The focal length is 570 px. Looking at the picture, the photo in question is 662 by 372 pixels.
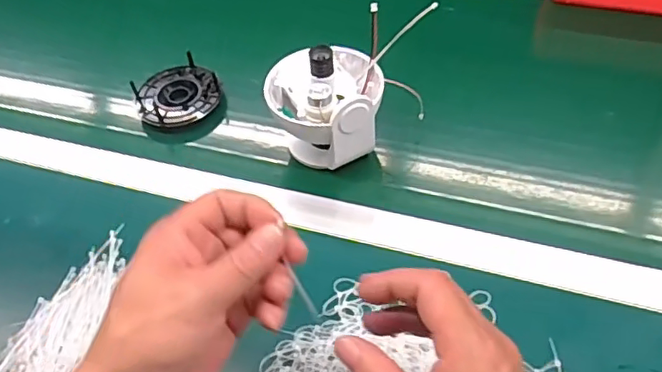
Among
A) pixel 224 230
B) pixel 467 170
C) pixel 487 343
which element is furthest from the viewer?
pixel 467 170

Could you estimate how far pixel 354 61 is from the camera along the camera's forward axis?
599mm

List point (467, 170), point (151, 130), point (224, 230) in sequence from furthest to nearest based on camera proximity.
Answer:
point (151, 130), point (467, 170), point (224, 230)

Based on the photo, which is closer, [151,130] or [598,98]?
[151,130]

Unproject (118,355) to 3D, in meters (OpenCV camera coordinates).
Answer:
(-0.106, 0.085, 0.282)

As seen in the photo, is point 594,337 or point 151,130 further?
point 151,130

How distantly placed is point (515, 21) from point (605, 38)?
0.526 feet

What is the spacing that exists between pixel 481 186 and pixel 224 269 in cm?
33.9

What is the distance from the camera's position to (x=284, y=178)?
0.623 metres

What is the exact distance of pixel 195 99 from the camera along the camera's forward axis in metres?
0.654

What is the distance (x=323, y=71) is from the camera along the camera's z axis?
0.539m

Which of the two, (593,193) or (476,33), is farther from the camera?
(476,33)

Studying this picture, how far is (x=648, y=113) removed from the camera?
867mm

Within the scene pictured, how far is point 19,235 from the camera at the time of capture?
1.877 feet

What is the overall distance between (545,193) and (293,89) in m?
0.267

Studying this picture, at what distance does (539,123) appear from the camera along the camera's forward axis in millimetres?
994

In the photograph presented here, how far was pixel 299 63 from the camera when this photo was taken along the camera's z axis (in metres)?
0.595

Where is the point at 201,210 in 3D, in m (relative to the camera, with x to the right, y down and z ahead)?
(-0.074, 0.014, 0.323)

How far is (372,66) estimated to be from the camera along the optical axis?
1.897ft

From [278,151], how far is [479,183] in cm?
21.4

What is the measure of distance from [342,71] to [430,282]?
1.101 feet

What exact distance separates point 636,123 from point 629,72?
88mm

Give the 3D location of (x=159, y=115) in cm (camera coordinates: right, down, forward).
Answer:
(-19.0, -7.8, 62.8)
